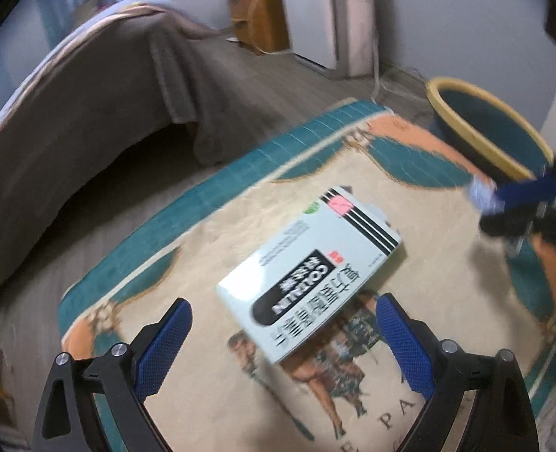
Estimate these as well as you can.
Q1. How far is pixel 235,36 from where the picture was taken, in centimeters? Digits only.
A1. 129.1

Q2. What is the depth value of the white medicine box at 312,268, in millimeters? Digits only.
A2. 155

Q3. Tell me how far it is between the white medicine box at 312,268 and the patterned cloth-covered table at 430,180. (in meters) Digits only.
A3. 0.151

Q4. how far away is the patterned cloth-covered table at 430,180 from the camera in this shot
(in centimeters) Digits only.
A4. 19.3

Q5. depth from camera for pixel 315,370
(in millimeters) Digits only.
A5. 137

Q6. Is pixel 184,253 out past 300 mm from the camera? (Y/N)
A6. N

